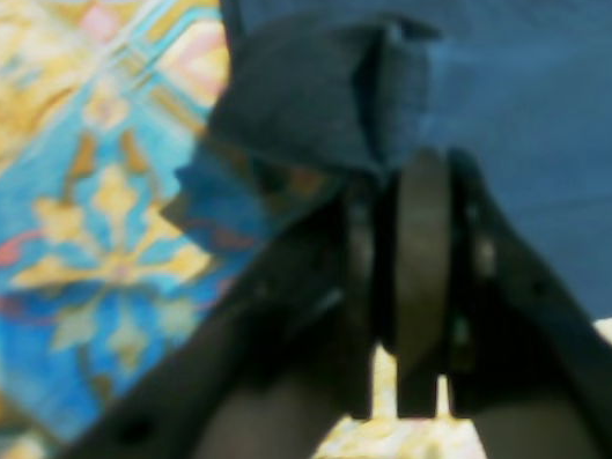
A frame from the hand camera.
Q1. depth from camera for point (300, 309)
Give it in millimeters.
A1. In camera coordinates, point (300, 309) has a depth of 86 mm.

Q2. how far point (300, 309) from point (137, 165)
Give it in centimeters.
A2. The real-world distance between point (300, 309) and point (137, 165) is approximately 13.8 cm.

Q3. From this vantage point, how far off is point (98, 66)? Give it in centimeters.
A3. From the lens, point (98, 66) is about 20.9 cm away.

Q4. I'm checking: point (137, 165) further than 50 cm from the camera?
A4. No

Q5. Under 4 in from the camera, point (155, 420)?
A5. Yes

